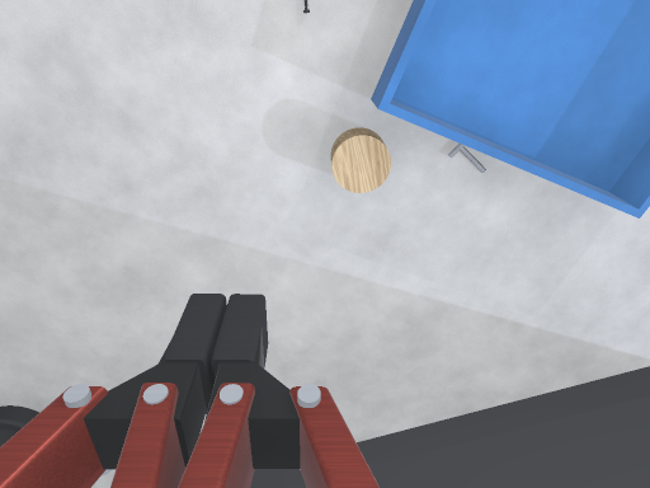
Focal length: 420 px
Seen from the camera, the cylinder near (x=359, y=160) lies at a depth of 13.2 in.
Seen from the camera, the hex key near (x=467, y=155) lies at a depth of 14.1 in.
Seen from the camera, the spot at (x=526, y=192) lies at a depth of 14.9 in.
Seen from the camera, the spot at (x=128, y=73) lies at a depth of 12.8 in.
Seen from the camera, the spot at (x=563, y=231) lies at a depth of 15.7 in.
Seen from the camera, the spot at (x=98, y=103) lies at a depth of 13.2 in.
